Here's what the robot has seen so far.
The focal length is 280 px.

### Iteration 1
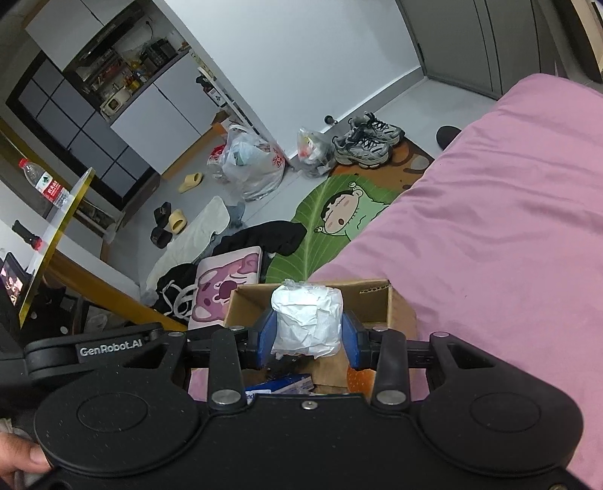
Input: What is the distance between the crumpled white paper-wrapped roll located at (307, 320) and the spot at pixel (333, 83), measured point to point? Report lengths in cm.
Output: 122.0
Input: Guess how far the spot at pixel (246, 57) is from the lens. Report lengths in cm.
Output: 86.2
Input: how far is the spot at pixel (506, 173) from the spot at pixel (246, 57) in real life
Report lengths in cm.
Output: 98.9
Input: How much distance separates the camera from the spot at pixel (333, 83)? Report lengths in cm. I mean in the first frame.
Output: 107.8
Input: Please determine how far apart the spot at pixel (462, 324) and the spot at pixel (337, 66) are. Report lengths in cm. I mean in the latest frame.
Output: 117.7

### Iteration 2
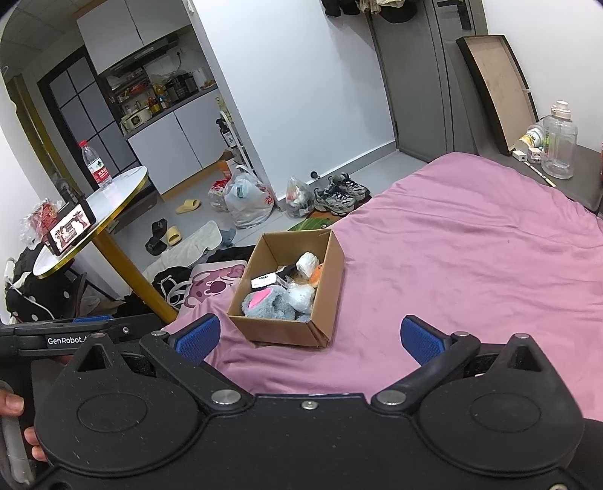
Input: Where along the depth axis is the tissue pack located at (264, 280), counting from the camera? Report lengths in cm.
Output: 49.8
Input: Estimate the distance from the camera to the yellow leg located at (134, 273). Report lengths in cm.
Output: 90.9
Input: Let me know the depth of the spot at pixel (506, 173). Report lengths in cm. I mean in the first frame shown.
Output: 26.9
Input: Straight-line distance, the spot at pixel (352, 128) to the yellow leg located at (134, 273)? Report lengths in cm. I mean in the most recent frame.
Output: 137.2
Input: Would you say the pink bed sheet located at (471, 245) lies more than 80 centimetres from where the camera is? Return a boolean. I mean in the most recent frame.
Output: False
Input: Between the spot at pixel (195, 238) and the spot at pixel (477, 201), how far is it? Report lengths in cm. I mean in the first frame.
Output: 131.8
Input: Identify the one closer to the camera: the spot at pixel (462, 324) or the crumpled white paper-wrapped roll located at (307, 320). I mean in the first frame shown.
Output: crumpled white paper-wrapped roll located at (307, 320)
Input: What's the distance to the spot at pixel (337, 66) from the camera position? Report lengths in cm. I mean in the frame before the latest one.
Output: 103.1
